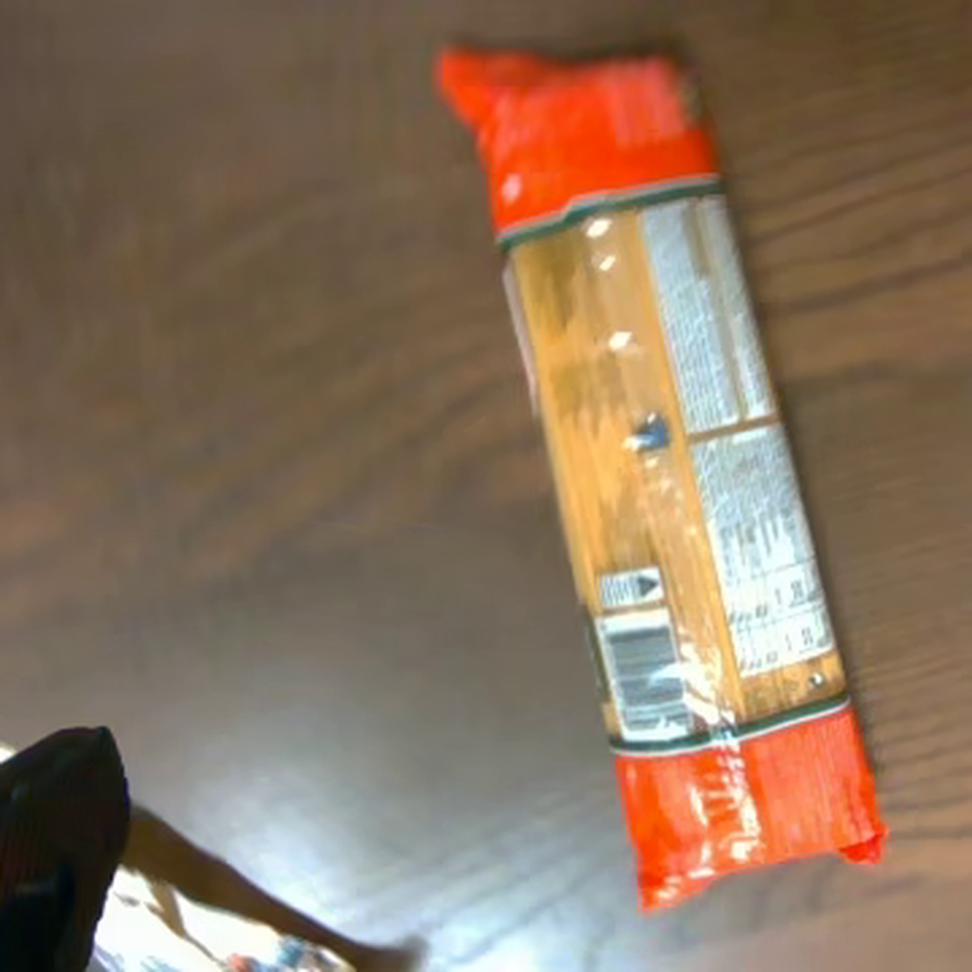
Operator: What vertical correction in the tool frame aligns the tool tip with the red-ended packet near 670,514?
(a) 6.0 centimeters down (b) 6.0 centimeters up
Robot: (a) 6.0 centimeters down
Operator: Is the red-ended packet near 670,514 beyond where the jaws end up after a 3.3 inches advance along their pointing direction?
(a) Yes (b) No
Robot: (a) Yes
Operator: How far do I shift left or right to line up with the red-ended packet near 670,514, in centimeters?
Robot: 2.0 centimeters right
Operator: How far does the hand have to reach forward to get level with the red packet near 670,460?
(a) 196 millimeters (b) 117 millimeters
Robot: (a) 196 millimeters
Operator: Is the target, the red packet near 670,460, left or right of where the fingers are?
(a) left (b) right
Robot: (b) right
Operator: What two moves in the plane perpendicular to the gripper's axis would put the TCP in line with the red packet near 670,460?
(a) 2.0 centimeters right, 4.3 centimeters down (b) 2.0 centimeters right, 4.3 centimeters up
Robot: (a) 2.0 centimeters right, 4.3 centimeters down
